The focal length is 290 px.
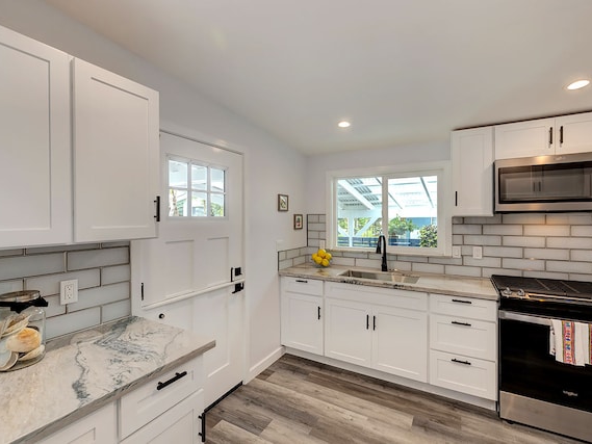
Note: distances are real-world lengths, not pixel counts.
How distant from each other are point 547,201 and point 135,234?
2734 mm

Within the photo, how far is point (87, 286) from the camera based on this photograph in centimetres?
142

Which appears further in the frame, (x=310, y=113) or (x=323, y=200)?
(x=323, y=200)

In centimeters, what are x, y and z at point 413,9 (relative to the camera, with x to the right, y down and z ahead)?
(48, -87, 119)

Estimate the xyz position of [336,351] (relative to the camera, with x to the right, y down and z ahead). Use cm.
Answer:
(39, 125, 278)

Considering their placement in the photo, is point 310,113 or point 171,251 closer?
point 171,251

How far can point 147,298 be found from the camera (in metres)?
1.73

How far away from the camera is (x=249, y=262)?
2552 millimetres

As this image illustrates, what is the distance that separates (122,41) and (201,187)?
952 mm

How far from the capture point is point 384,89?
1.89 meters

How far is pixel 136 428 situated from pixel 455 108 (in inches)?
103

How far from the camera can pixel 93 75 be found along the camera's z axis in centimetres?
119

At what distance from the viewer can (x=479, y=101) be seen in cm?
201

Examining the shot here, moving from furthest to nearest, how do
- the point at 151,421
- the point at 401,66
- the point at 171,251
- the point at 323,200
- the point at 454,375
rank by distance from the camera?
1. the point at 323,200
2. the point at 454,375
3. the point at 171,251
4. the point at 401,66
5. the point at 151,421

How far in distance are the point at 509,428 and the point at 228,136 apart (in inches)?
116

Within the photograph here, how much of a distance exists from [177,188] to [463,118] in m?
2.25

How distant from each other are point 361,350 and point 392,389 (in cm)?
38

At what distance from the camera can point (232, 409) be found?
7.26ft

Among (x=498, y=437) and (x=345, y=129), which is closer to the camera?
(x=498, y=437)

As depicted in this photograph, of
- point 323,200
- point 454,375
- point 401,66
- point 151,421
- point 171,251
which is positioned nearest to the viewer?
point 151,421

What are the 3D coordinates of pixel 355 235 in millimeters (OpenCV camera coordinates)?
(691, 159, 3384)

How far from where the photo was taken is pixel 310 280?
2875mm

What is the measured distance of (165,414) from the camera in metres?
1.16
